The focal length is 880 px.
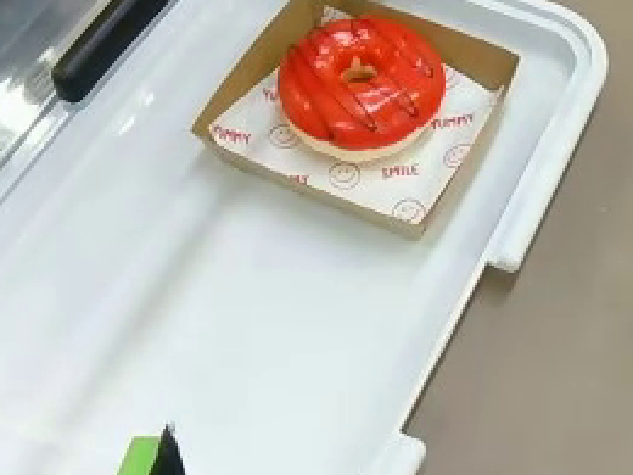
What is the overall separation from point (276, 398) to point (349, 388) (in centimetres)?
3.6

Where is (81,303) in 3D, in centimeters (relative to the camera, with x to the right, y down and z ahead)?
(-12.6, 3.6, 46.2)

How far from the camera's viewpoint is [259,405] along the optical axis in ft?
1.39

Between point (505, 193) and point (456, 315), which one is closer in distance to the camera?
point (456, 315)

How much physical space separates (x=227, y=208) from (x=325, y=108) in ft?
0.25

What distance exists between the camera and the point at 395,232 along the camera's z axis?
0.46 m

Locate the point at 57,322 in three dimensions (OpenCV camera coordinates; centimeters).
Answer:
(-13.9, 4.7, 45.7)

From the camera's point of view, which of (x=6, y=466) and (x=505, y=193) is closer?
(x=6, y=466)

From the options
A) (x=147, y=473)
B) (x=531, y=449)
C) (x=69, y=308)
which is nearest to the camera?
(x=147, y=473)

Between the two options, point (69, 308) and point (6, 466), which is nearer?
point (6, 466)

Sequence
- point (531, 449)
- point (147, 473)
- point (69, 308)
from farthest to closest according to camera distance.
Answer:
point (69, 308)
point (531, 449)
point (147, 473)

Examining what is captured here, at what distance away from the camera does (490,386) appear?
0.43 meters

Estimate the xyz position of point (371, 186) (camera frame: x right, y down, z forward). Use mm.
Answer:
(30, -28, 480)

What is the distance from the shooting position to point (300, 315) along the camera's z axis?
447 mm

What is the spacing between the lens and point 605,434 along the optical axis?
0.41m

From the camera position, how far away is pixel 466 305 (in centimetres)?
44.8

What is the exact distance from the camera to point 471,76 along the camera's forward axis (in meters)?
0.51

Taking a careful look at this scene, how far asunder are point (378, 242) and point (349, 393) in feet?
0.28

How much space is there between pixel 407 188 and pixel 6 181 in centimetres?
24.7

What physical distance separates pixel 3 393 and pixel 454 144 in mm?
280

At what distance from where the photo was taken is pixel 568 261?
17.99 inches

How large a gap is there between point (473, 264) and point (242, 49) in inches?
8.07

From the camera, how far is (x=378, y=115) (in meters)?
0.47
